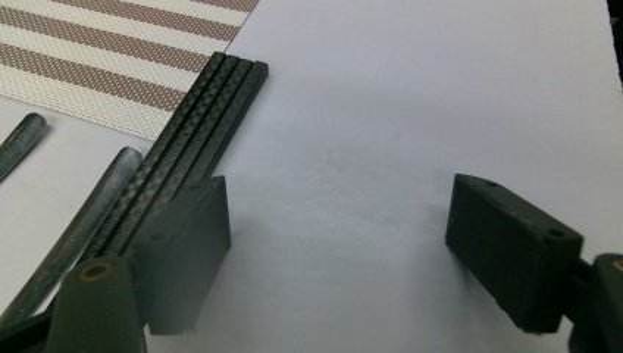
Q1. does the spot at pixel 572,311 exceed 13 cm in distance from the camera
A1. no

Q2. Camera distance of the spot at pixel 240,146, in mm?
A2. about 122 mm

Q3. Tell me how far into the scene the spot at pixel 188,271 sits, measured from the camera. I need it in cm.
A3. about 6.7 cm

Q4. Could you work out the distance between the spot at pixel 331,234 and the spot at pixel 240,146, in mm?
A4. about 48 mm

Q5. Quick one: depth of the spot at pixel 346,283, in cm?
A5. about 9.8 cm

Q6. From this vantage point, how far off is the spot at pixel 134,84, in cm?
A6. about 13.6 cm

